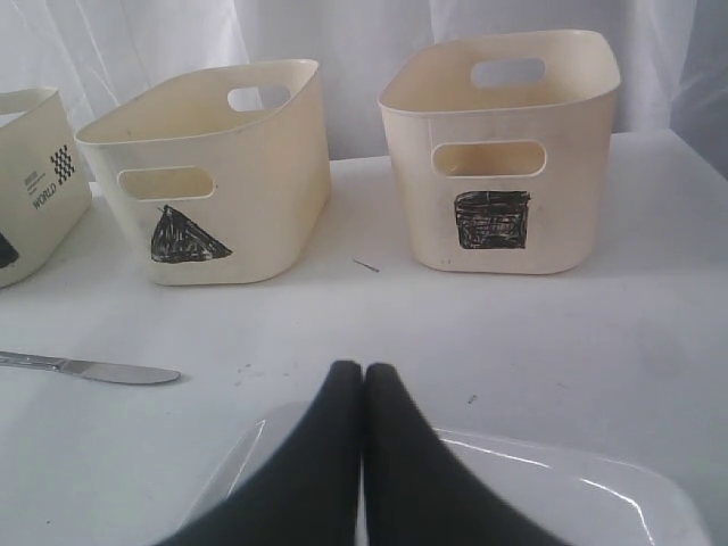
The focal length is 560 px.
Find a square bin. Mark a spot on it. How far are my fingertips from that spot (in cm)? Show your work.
Where the fingertips would meet: pixel (360, 404), depth ≈ 12.0 cm
Square bin: pixel (569, 217), depth ≈ 45.2 cm
Ahead = object depth − fingertip depth = 45.2 − 12.0 = 33.2 cm
Right of the fingertips ≈ 16.6 cm
Down from the fingertips ≈ -6.2 cm
Distance = √(ahead² + right² + down²) = √(33.2² + 16.6² + (-6.2)²) = 37.6 cm
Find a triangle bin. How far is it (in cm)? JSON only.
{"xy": [263, 228], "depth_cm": 51.9}
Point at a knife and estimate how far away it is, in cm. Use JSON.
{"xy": [96, 369], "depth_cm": 48.6}
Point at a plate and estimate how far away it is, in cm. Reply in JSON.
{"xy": [592, 490], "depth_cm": 31.5}
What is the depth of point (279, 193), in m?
0.514
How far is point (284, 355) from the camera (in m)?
0.460
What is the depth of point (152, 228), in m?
0.518
